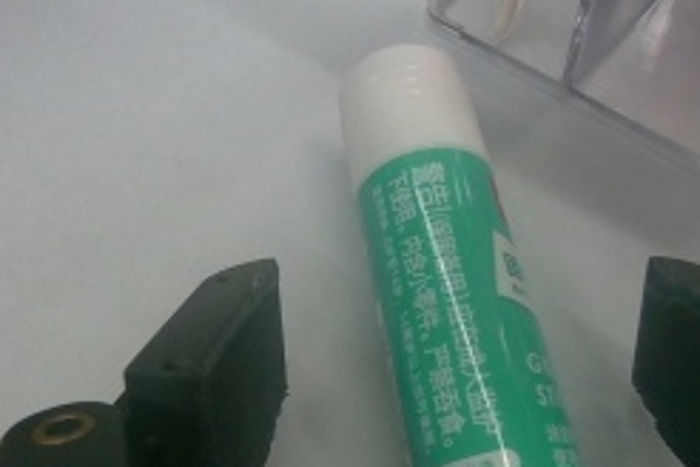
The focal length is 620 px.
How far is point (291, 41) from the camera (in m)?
0.151
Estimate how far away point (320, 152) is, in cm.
13.5
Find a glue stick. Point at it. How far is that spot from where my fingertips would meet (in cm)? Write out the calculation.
Where the fingertips would meet: at (466, 343), depth: about 11.2 cm
Glue stick: at (465, 380), depth: about 8.6 cm
Forward = object depth - fingertip depth = 8.6 - 11.2 = -2.6 cm
Right of the fingertips: about -0.2 cm
Down from the fingertips: about 0.4 cm
Distance = sqrt(forward^2 + right^2 + down^2) = sqrt((-2.6)^2 + (-0.2)^2 + 0.4^2) = 2.6 cm
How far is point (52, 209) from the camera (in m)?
0.130
